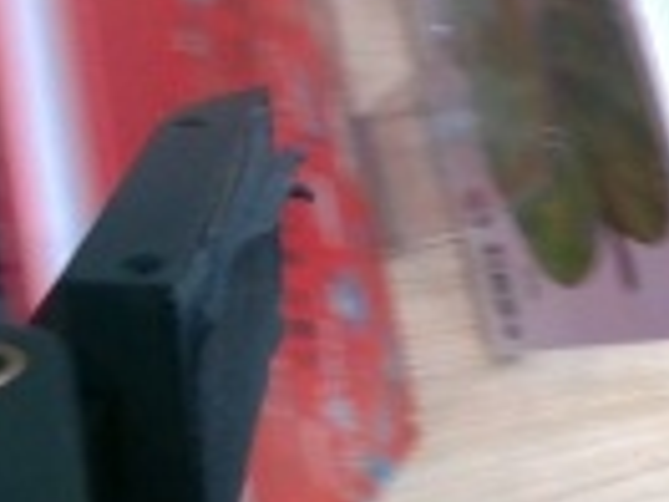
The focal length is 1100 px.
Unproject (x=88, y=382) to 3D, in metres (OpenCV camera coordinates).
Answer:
(-0.017, 0.009, 0.078)

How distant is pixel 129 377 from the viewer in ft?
0.255

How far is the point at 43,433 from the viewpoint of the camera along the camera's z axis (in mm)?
67

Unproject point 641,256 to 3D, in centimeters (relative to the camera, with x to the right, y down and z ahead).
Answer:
(7.8, 0.1, 27.6)

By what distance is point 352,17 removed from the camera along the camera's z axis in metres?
0.378

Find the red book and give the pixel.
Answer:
[174, 63]

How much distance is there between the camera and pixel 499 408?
1.231 feet

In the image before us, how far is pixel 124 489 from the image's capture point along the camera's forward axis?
81 mm

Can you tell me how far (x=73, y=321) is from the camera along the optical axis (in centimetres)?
7.7

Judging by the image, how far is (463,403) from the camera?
37.1 cm

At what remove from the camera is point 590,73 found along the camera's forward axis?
0.273m
